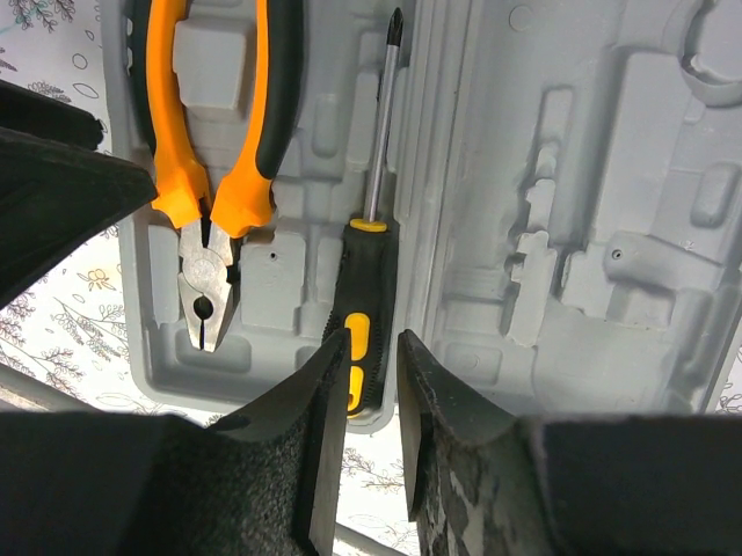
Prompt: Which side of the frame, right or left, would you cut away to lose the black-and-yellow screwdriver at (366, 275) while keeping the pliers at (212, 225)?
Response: right

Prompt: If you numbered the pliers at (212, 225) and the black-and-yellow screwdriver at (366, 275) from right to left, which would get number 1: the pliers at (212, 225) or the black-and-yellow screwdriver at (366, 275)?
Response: the black-and-yellow screwdriver

